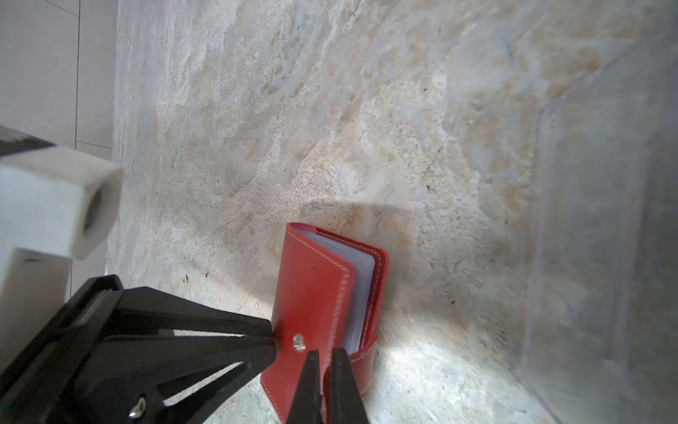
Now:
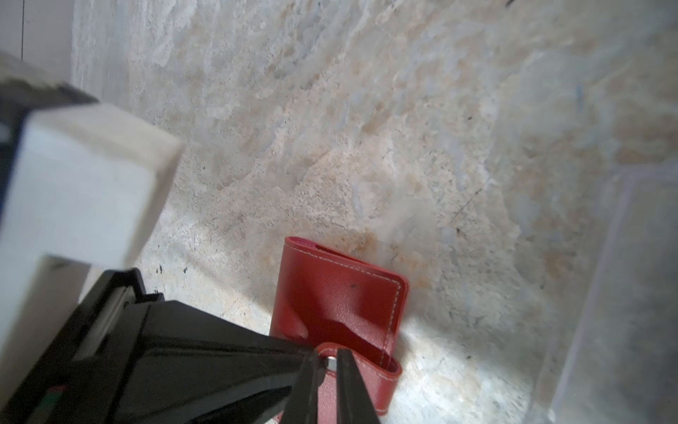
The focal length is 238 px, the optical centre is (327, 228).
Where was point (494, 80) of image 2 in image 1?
[440, 54]
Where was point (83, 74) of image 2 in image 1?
[122, 125]
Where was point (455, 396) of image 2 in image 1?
[446, 342]
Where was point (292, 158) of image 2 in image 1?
[287, 156]
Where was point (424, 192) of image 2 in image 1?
[396, 160]
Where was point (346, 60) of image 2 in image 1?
[323, 66]
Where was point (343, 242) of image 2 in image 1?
[334, 220]
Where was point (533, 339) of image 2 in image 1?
[506, 272]
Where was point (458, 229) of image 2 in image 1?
[428, 186]
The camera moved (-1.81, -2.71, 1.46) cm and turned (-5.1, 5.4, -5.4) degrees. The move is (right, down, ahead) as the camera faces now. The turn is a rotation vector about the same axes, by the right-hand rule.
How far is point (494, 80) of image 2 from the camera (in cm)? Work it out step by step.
In image 1: (440, 54)
Lens distortion: small, but non-square pixels can throw off triangulation
Depth ≈ 10.2 cm
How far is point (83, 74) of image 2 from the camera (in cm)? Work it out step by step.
In image 1: (122, 125)
Lens distortion: small, but non-square pixels can throw off triangulation
Depth ≈ 36.3 cm
